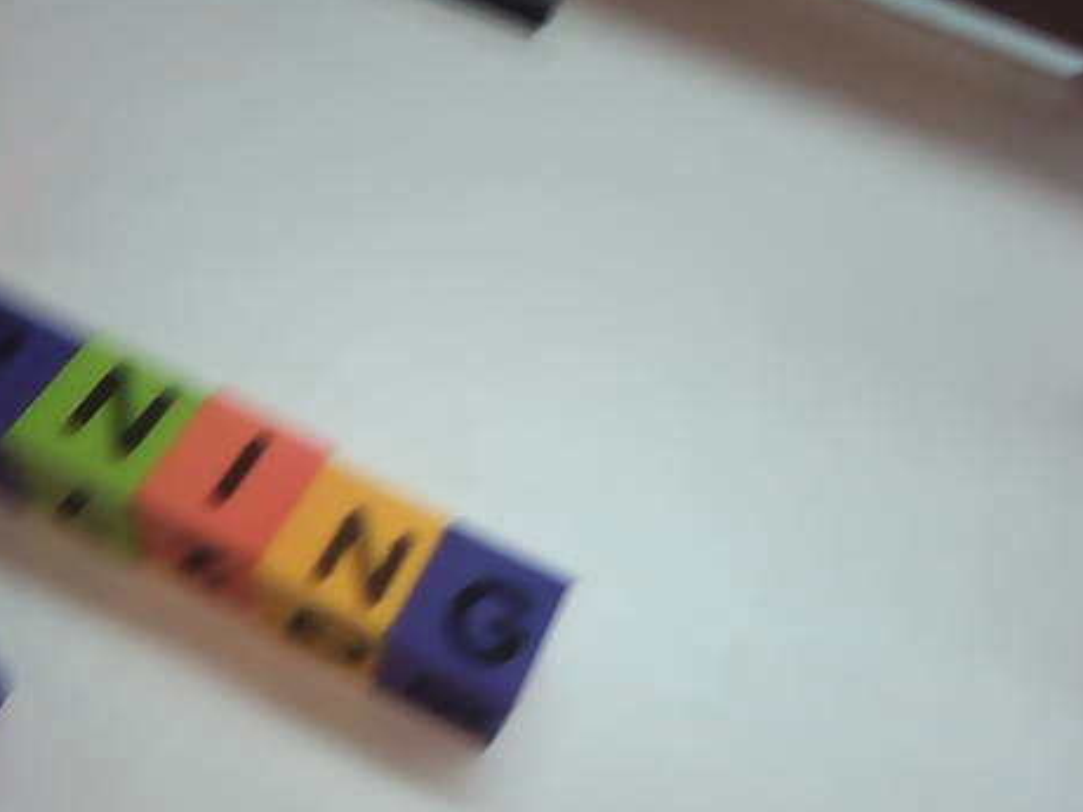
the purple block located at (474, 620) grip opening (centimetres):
5
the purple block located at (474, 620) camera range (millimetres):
374
